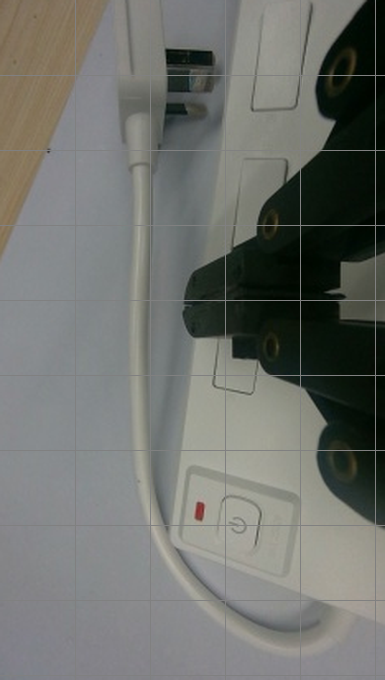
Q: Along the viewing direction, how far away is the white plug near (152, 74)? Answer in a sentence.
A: The white plug near (152, 74) sits about 11.2 cm away.
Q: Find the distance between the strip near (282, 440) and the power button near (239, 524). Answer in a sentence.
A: It comes to 3.2 cm.
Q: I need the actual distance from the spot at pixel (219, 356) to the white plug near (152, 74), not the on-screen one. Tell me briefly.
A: Looks like 9.2 cm.
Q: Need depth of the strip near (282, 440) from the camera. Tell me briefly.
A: Around 11.4 cm.
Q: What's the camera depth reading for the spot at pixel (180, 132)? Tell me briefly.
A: About 14.5 cm from the camera.
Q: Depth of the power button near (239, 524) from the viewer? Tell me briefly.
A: 11.9 cm or so.
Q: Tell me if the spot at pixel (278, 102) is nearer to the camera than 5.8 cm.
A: no
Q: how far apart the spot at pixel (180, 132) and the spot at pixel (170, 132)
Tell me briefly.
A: Straight line: 0.4 cm.
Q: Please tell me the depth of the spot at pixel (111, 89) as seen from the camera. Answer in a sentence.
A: It's 15.6 cm away.
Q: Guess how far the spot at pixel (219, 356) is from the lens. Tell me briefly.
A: Approximately 12.0 cm.
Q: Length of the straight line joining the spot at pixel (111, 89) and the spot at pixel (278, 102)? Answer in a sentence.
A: They're about 8.7 cm apart.
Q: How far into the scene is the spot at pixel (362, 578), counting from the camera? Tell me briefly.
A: Maybe 10.8 cm.
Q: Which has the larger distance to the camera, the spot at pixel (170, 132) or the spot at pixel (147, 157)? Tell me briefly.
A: The spot at pixel (170, 132), by depth.
